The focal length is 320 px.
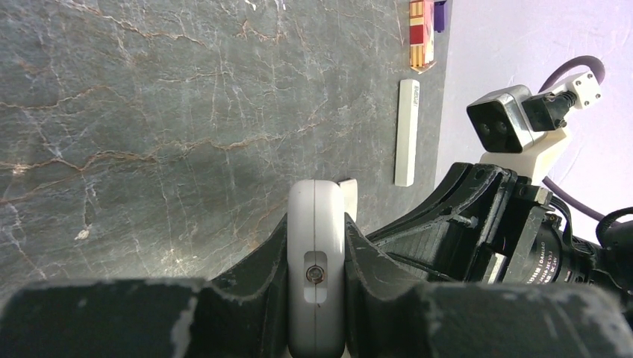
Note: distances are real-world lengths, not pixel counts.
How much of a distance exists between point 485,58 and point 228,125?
0.74m

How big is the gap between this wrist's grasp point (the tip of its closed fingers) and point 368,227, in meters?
0.26

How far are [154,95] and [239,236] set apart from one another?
96 mm

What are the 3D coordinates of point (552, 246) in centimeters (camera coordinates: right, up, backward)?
(15.2, -4.4, -21.0)

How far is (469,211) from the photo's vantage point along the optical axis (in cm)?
20.2

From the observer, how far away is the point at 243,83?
0.631 feet

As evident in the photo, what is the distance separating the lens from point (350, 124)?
1.066 ft

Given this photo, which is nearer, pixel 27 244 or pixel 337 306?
pixel 337 306

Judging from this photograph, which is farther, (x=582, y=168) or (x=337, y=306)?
(x=582, y=168)

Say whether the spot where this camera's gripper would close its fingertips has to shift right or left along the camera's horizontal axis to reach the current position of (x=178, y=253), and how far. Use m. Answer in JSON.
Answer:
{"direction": "left", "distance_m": 0.072}

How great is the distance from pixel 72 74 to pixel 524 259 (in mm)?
242

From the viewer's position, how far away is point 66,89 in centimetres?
11.6

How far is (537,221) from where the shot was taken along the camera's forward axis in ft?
0.62

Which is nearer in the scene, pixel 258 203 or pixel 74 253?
pixel 74 253

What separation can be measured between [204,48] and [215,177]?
0.223ft

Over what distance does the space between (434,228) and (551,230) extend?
0.08m

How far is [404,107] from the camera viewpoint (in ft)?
1.47

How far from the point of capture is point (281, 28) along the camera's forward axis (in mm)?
218

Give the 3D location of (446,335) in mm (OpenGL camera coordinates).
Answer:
(13, -16, -34)

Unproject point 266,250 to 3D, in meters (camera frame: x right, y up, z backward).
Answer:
(-0.017, -0.022, -0.098)

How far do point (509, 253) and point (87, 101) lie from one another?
228 millimetres

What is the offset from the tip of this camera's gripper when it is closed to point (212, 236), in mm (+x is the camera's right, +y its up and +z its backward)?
(-60, -13, -34)

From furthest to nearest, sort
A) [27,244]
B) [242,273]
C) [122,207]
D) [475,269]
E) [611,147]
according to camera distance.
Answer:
1. [611,147]
2. [475,269]
3. [122,207]
4. [27,244]
5. [242,273]

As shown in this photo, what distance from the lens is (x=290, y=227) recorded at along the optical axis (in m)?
0.09

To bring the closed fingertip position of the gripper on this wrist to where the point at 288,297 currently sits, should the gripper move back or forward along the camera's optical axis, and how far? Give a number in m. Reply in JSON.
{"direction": "back", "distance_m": 0.060}

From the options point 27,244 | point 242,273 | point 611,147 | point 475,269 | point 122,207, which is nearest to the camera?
point 242,273

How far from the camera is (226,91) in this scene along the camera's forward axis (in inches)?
7.15
